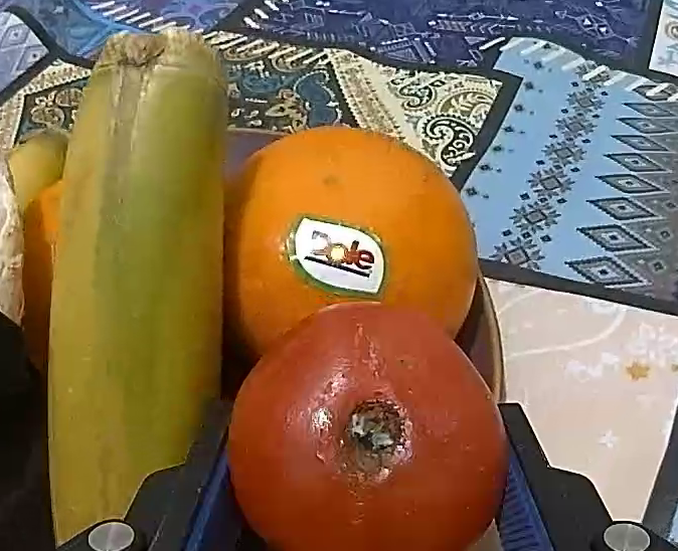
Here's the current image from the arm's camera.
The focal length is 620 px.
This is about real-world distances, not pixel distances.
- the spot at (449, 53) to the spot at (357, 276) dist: 18.8 cm
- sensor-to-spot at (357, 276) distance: 12.3 cm
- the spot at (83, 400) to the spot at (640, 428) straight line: 12.9 cm
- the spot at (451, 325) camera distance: 13.6 cm
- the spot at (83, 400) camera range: 10.4 cm
